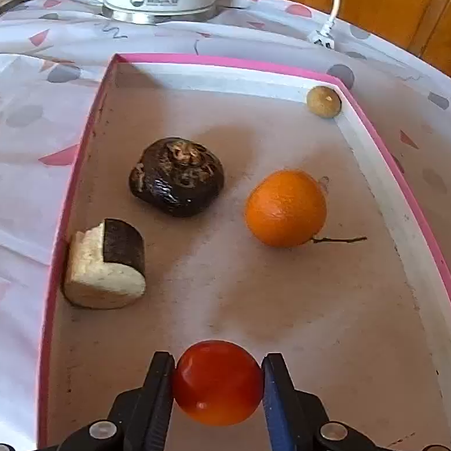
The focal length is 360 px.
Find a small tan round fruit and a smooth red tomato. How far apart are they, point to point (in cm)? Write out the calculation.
Small tan round fruit: at (323, 102), depth: about 25.0 cm
Smooth red tomato: at (217, 378), depth: about 10.6 cm
Gap across the image: about 18.5 cm
Depth gap = 25.0 - 10.6 = 14.4 cm
Straight-line distance = sqrt(gap across the image^2 + depth gap^2) = sqrt(18.5^2 + 14.4^2) = 23.4 cm
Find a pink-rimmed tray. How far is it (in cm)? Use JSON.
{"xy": [368, 326], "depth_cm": 16.8}
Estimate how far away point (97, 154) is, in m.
0.195
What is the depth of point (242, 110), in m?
0.249
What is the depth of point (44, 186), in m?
0.186
